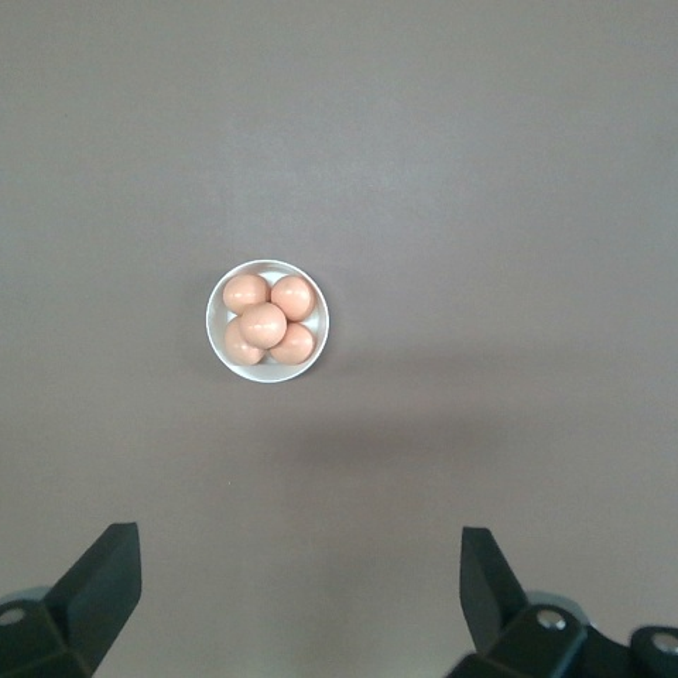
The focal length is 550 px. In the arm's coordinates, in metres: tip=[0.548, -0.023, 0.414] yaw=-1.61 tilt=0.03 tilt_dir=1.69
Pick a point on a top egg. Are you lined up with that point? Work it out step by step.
Top egg: at (246, 290)
Spot straight below the gripper: (341, 350)
Gap right in the image ≈ -0.088 m
Gap up in the image ≈ 0.066 m
Image right, in the arm's axes = (cos(yaw), sin(yaw)) = (cos(-1.61), sin(-1.61)) = (-0.039, -0.999)
Image up, in the arm's axes = (-sin(yaw), cos(yaw)) = (0.999, -0.039)
Move = gap right × image right + gap up × image up = -0.088 × (-0.039, -0.999) + 0.066 × (0.999, -0.039) = (0.069, 0.085) m
Goal = tip + move = (0.548, -0.023) + (0.069, 0.085) = (0.617, 0.062) m
Length of the move = √(0.069² + 0.085²) = 0.109 m
Lined up (within 0.02 m)? 0.109 ≥ 0.02, so no
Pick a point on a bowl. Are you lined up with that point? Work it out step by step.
Bowl: at (269, 370)
Spot straight below the gripper: (341, 350)
Gap right in the image ≈ -0.070 m
Gap up in the image ≈ -0.015 m
Image right, in the arm's axes = (cos(yaw), sin(yaw)) = (cos(-1.61), sin(-1.61)) = (-0.039, -0.999)
Image up, in the arm's axes = (-sin(yaw), cos(yaw)) = (0.999, -0.039)
Move = gap right × image right + gap up × image up = -0.070 × (-0.039, -0.999) + (-0.015) × (0.999, -0.039) = (-0.012, 0.071) m
Goal = tip + move = (0.548, -0.023) + (-0.012, 0.071) = (0.536, 0.048) m
Length of the move = √((-0.012)² + 0.071²) = 0.072 m
Lined up (within 0.02 m)? 0.072 ≥ 0.02, so no
